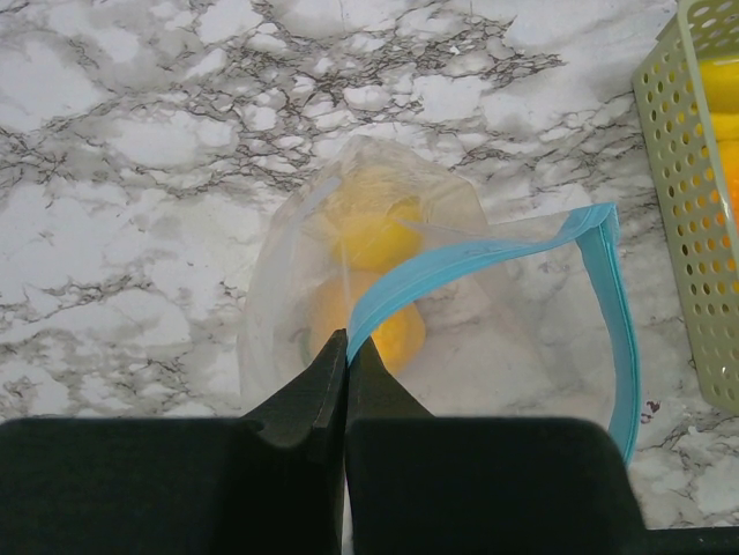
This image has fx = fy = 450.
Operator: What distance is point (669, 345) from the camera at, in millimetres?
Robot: 352
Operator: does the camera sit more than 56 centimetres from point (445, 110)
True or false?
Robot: False
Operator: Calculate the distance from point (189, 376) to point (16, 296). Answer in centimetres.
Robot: 17.7
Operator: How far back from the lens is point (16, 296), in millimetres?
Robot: 400
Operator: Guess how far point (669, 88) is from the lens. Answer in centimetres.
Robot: 31.2
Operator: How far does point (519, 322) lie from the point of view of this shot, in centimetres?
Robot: 36.2
